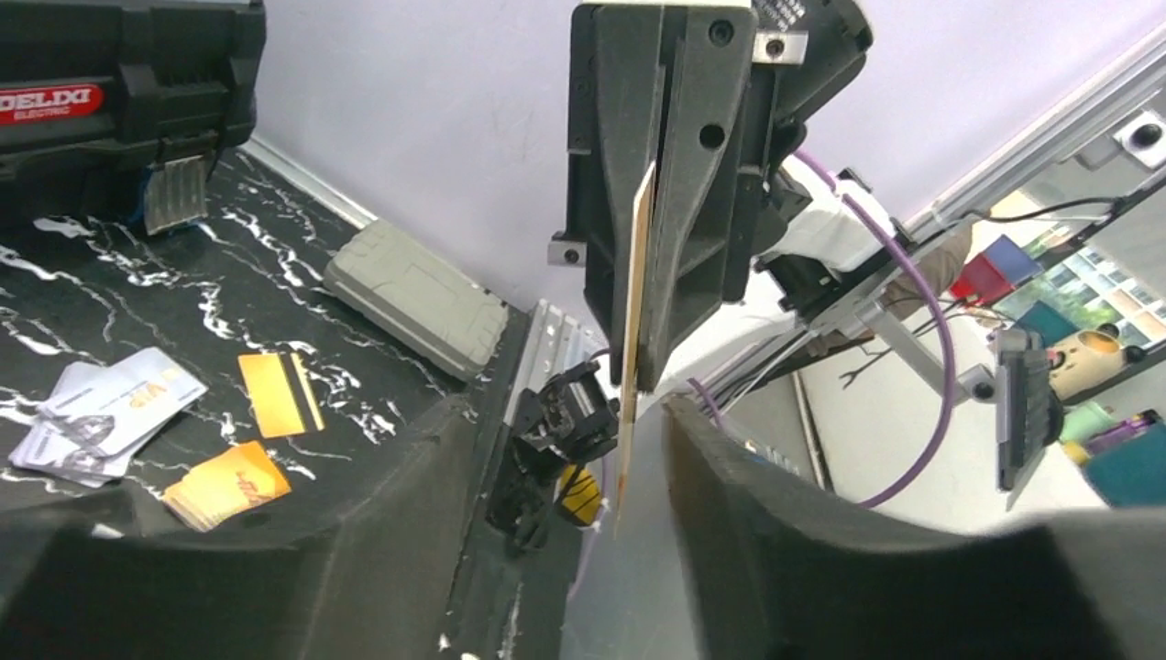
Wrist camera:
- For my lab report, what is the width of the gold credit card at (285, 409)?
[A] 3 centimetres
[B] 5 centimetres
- B
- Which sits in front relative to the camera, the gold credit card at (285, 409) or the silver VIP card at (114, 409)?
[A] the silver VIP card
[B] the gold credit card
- A
